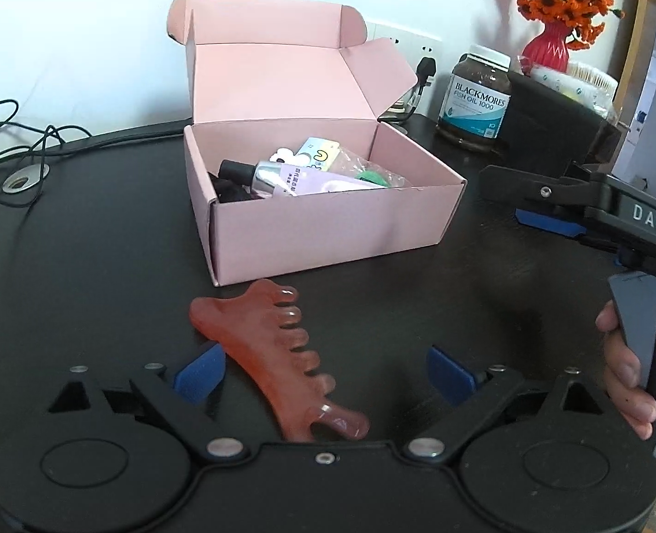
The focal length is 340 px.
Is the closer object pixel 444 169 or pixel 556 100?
pixel 444 169

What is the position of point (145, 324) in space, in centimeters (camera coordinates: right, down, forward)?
(-9.6, 3.1, 16.2)

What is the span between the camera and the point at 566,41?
51.1 centimetres

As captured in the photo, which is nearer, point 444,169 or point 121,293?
point 121,293

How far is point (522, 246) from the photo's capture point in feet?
0.957

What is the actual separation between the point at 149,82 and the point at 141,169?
0.165 metres

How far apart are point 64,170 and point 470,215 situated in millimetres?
414

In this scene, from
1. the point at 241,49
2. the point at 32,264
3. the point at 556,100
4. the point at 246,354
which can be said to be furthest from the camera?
the point at 556,100

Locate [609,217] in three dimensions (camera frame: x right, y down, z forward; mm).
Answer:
(107, -18, 97)

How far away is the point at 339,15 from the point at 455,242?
268 mm

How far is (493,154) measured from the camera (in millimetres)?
503

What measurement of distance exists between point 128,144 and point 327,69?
0.232 m

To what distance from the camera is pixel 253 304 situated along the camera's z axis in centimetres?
17.3

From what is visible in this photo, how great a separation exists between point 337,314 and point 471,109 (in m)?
0.403

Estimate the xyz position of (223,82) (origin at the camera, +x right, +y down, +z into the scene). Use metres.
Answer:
(-0.087, -0.153, 0.249)

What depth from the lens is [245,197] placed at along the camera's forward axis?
0.221 m

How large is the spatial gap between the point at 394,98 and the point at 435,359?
24.8 centimetres

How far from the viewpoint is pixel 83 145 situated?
30.5 centimetres

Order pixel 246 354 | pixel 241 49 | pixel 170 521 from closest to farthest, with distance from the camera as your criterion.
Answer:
pixel 170 521 < pixel 246 354 < pixel 241 49

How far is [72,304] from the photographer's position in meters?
0.159

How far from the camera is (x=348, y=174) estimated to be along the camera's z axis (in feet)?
0.839

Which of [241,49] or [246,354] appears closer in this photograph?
[246,354]

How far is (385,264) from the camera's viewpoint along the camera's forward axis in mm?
233
